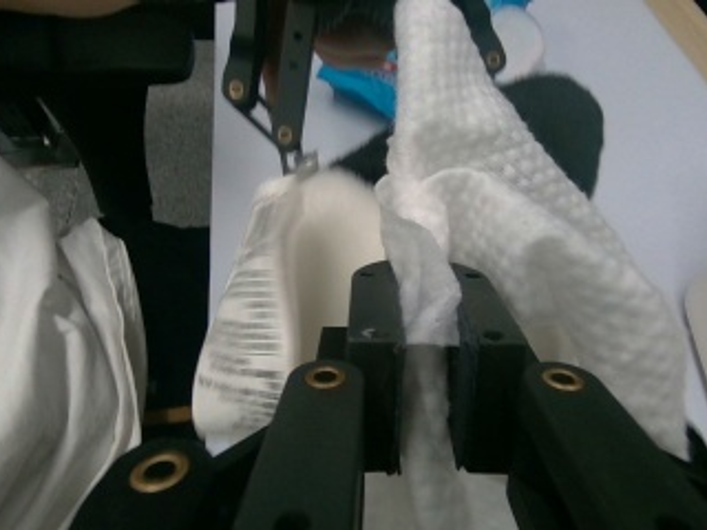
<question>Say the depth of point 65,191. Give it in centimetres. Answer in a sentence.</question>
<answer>The depth of point 65,191 is 128.7 cm.</answer>
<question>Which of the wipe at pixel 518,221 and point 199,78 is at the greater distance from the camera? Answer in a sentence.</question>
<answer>Looking at the wipe at pixel 518,221 and point 199,78, the one further back is point 199,78.</answer>
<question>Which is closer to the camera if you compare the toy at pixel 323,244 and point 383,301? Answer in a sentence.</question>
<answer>Of the toy at pixel 323,244 and point 383,301, the lower depth value goes to point 383,301.</answer>
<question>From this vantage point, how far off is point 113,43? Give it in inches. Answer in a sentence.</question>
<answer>From the viewpoint of this photo, point 113,43 is 17.6 in away.</answer>
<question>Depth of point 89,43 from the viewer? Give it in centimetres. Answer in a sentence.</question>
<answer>The distance between the lens and point 89,43 is 44.3 cm.</answer>
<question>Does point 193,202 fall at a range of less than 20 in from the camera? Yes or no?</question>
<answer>no</answer>
